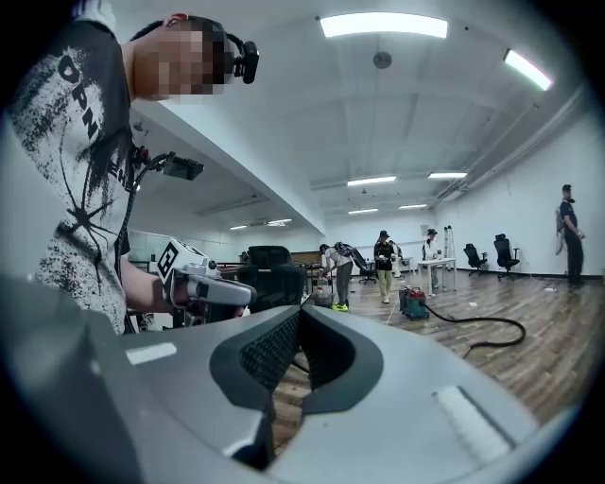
dist the surface at (277, 237) to the vacuum at (414, 303)?
about 5.37m
Depth-wise, the surface at (277, 237) or the vacuum at (414, 303): which comes first?
the vacuum at (414, 303)
Tell me the distance from the viewpoint to the surface at (196, 238).
about 5.46m
